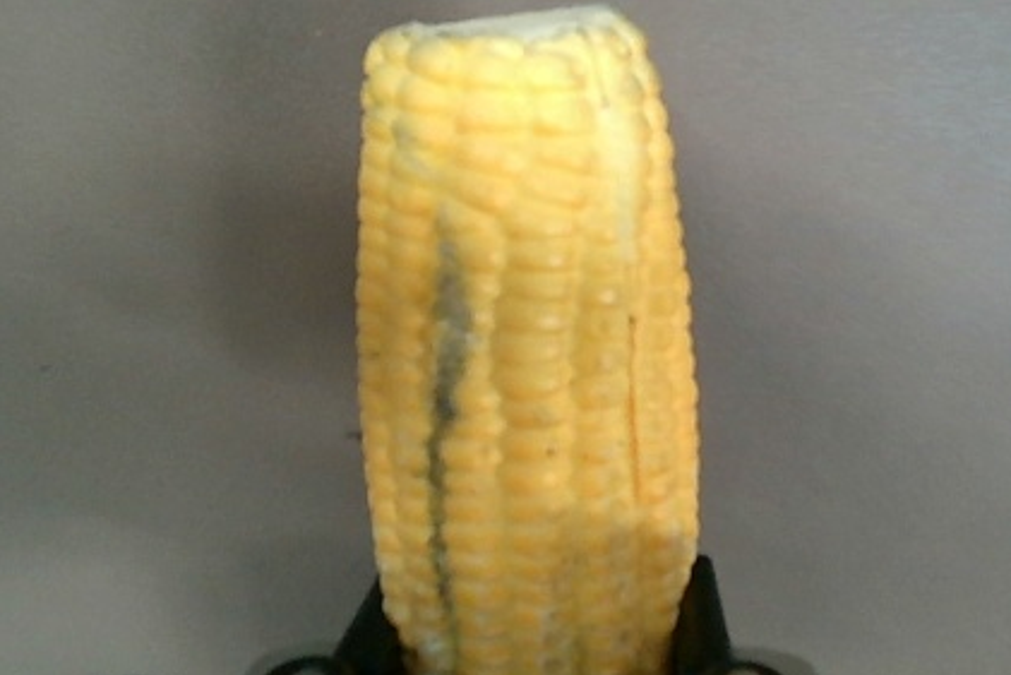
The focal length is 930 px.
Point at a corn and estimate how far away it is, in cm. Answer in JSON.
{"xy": [527, 363], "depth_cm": 11.7}
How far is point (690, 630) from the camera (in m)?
0.131
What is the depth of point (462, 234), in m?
0.112
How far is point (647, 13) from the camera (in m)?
0.155
